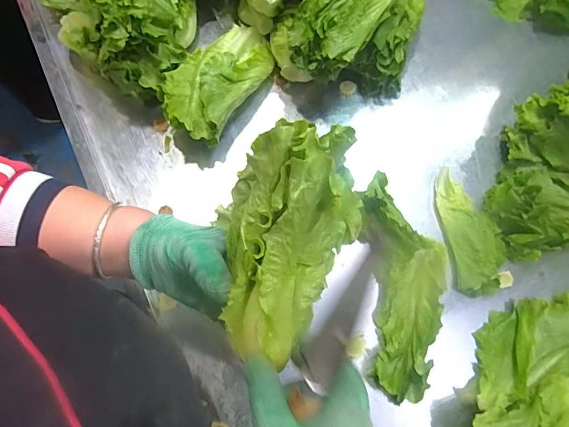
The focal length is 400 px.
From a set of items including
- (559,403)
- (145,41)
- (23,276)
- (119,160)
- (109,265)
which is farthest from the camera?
(119,160)

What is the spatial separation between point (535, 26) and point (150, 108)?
566mm

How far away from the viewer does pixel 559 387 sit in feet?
1.315

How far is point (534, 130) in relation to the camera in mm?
473

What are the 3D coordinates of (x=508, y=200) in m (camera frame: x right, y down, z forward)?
(0.253, -0.014, 0.450)

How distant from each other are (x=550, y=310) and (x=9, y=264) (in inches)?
20.32

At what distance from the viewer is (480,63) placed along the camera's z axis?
0.565 metres

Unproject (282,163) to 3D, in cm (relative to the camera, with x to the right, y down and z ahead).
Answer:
(-0.1, -3.0, 23.9)

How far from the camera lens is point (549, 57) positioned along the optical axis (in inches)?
22.58

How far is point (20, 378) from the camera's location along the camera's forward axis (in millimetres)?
189

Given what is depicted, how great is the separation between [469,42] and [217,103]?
1.245ft

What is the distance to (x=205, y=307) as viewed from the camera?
0.328 meters

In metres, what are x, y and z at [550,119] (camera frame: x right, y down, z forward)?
(0.309, -0.109, 0.462)

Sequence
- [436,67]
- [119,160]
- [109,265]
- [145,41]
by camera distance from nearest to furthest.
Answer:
[109,265] → [145,41] → [119,160] → [436,67]

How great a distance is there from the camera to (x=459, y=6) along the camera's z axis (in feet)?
1.917

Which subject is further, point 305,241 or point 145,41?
point 145,41

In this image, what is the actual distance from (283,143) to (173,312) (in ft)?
0.957

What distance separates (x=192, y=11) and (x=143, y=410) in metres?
0.489

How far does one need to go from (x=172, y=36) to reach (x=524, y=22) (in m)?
0.502

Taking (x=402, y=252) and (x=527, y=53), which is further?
(x=527, y=53)

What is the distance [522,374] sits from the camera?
1.371 feet

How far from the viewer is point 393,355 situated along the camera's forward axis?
428 mm
